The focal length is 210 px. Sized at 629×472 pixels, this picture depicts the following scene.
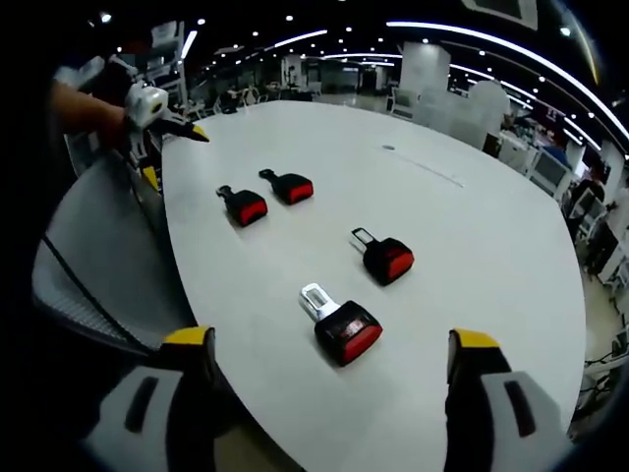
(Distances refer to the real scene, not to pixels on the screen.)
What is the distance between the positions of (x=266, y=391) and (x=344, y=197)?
31.8 centimetres

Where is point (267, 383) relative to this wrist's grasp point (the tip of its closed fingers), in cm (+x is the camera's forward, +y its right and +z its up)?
(2.7, -5.2, -6.9)

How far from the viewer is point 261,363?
168 millimetres

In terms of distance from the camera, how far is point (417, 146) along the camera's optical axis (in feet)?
2.07

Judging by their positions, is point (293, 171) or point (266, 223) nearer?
point (266, 223)

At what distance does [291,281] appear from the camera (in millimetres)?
237

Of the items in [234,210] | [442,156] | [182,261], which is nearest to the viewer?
[182,261]

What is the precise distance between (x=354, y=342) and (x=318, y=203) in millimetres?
244

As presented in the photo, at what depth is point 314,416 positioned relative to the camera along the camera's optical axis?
0.434 feet

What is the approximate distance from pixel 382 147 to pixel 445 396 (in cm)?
63.8

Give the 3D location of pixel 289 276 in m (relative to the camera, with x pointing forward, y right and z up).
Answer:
(0.243, -0.037, -0.043)

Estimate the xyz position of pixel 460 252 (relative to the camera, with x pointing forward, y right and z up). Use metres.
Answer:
(0.271, 0.217, -0.019)

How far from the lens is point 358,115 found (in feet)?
3.29

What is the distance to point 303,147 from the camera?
55.6 centimetres

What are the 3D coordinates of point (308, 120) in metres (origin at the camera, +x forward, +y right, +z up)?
(0.869, -0.059, 0.566)

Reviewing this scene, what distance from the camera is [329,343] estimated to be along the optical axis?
0.17 meters

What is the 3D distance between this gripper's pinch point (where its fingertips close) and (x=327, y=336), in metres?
0.05

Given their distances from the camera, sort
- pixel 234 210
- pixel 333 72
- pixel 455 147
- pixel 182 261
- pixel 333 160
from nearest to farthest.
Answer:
pixel 182 261
pixel 234 210
pixel 333 160
pixel 455 147
pixel 333 72

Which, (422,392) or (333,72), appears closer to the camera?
(422,392)

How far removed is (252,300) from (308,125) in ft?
2.60

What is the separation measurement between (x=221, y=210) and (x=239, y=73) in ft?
20.03

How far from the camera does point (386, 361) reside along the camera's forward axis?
170 millimetres

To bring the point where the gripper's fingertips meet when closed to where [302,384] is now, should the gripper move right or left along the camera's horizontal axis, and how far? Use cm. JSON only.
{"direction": "left", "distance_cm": 2.1}

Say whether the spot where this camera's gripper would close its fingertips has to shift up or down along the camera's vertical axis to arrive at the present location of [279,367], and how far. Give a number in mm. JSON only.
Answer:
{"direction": "down", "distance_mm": 57}

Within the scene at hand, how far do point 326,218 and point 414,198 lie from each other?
0.609 feet

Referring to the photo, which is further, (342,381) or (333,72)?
(333,72)

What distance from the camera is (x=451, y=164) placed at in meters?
0.53
